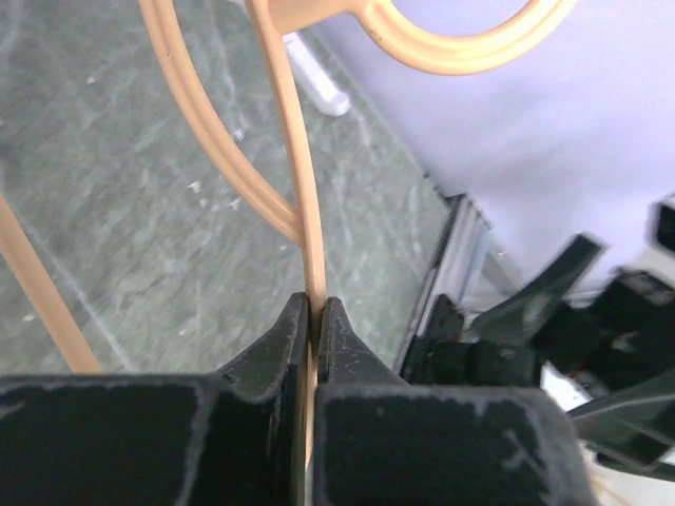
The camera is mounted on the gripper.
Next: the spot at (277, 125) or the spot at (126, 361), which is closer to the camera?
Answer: The spot at (126, 361) is nearer.
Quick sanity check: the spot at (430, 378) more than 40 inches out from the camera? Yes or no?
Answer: No.
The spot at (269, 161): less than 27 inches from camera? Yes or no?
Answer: Yes.
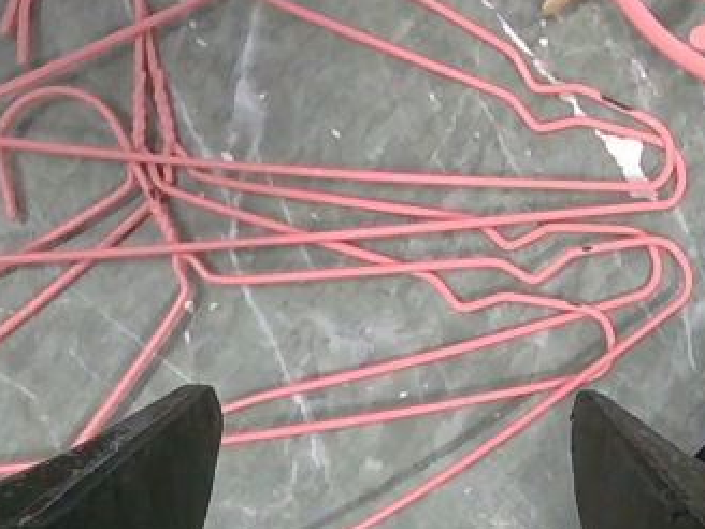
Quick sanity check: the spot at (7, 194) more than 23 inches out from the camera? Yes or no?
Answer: No.
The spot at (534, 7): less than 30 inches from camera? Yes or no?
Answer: Yes.
